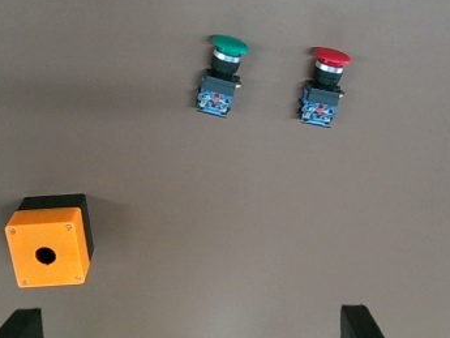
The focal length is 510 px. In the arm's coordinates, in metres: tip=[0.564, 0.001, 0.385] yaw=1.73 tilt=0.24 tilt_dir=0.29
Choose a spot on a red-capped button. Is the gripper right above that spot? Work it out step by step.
Red-capped button: at (334, 58)
Spot straight below the gripper: (199, 60)
Offset right in the picture ~ 0.138 m
Offset up in the picture ~ 0.005 m
Picture right, in the arm's axes = (cos(yaw), sin(yaw)) = (cos(1.73), sin(1.73)) = (-0.159, 0.987)
Picture up, in the arm's axes = (-sin(yaw), cos(yaw)) = (-0.987, -0.159)
Move = offset right * picture right + offset up * picture up = 0.138 * (-0.159, 0.987) + 0.005 * (-0.987, -0.159) = (-0.027, 0.135) m
Goal = tip + move = (0.564, 0.001) + (-0.027, 0.135) = (0.537, 0.136) m
Distance to move = sqrt((-0.027)**2 + 0.135**2) = 0.138 m
Lined up (within 0.02 m)? 0.138 >= 0.02, so no
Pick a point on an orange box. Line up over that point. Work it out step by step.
Orange box: at (50, 240)
Spot straight below the gripper: (199, 60)
Offset right in the picture ~ -0.162 m
Offset up in the picture ~ -0.176 m
Picture right, in the arm's axes = (cos(yaw), sin(yaw)) = (cos(1.73), sin(1.73)) = (-0.159, 0.987)
Picture up, in the arm's axes = (-sin(yaw), cos(yaw)) = (-0.987, -0.159)
Move = offset right * picture right + offset up * picture up = -0.162 * (-0.159, 0.987) + (-0.176) * (-0.987, -0.159) = (0.199, -0.132) m
Goal = tip + move = (0.564, 0.001) + (0.199, -0.132) = (0.763, -0.131) m
Distance to move = sqrt(0.199**2 + (-0.132)**2) = 0.239 m
Lined up already (within 0.02 m)? 0.239 >= 0.02, so no
